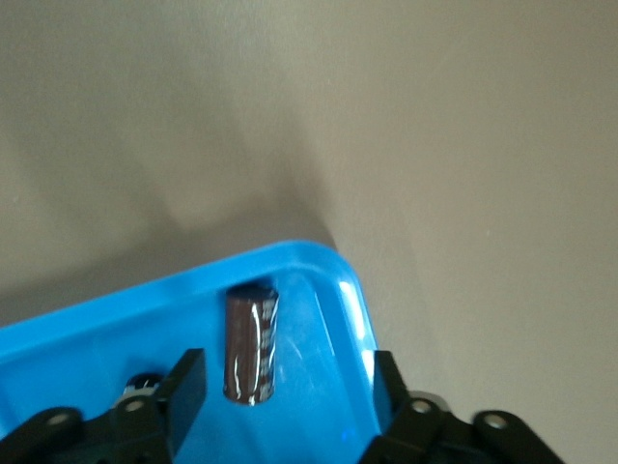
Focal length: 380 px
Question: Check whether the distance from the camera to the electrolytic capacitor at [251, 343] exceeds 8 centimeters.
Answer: yes

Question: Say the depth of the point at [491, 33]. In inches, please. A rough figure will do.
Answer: The point at [491, 33] sits about 8 inches away.

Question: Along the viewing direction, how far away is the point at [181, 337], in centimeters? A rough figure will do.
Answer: It's roughly 22 centimeters from the lens.

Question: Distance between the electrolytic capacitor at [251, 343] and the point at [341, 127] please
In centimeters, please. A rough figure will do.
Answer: Estimated: 13 centimeters.

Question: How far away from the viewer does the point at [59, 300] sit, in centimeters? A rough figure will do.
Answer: It's 21 centimeters away.

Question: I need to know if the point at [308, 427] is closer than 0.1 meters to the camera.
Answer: no

